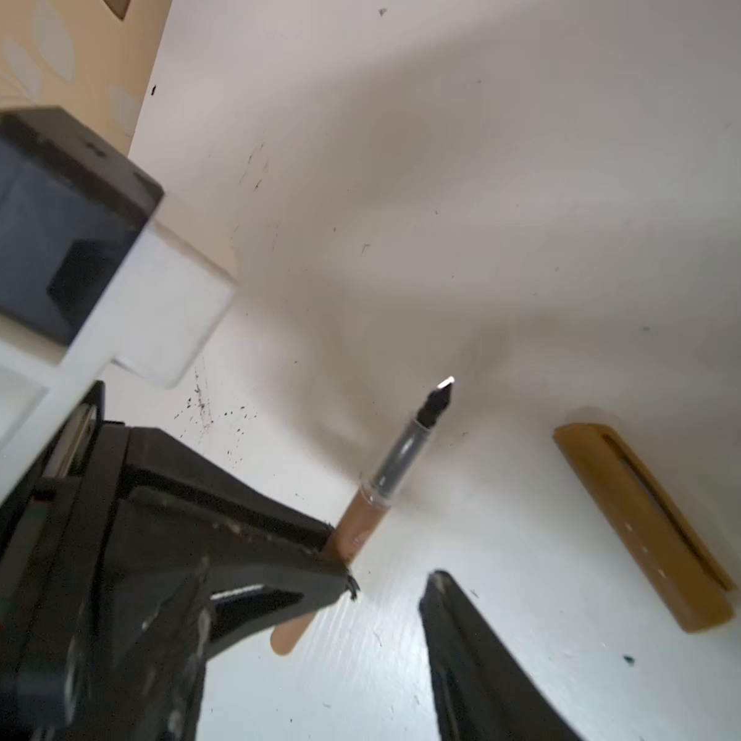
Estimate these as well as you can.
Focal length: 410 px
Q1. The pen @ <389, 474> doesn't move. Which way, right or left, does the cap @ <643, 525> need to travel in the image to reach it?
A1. left

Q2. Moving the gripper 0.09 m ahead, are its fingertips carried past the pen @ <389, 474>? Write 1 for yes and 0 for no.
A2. 1

